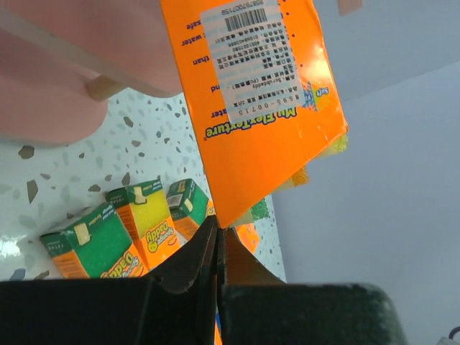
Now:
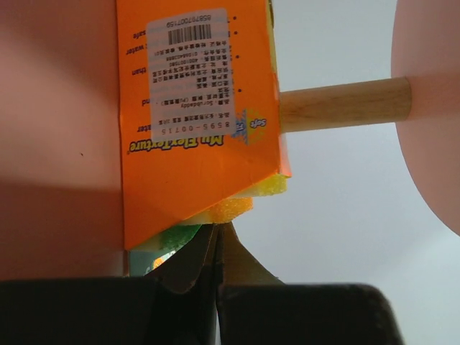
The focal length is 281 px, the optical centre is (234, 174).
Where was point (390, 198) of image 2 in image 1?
out of view
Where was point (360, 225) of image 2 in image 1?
[434, 184]
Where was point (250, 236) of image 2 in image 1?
[315, 214]
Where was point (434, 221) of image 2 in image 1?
out of view
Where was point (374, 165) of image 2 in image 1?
[438, 118]
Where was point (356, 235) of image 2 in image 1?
[431, 195]
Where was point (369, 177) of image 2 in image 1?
[434, 132]
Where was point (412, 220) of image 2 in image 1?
out of view
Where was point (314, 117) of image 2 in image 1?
out of view
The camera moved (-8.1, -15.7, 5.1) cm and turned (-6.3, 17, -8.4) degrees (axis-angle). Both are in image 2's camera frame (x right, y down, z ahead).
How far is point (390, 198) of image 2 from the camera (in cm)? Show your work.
Same point in image 1: out of view, so can't triangulate
Depth ≈ 84.3 cm
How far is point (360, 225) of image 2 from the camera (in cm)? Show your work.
Same point in image 1: (434, 184)
Lens distortion: small
Without the rotation = (434, 184) rotated by (6.3, -17, 8.4) degrees = (327, 173)
Parallax in y = 173 - 225 = -52 px
Pixels from centre = 173 - 174 = -1 px
Depth = (focal length × move down - pixels from centre × move ahead) / parallax = (281 × (-15.7) - (-1) × 5.1) / (-52) = (-4411.7 - (-5.1)) / (-52) = -4406.6 / (-52) = 84.7 cm
